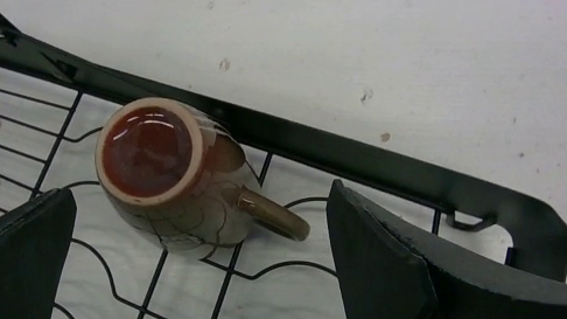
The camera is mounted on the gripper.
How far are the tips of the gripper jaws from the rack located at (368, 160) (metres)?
0.099
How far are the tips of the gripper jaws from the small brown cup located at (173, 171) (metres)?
0.023
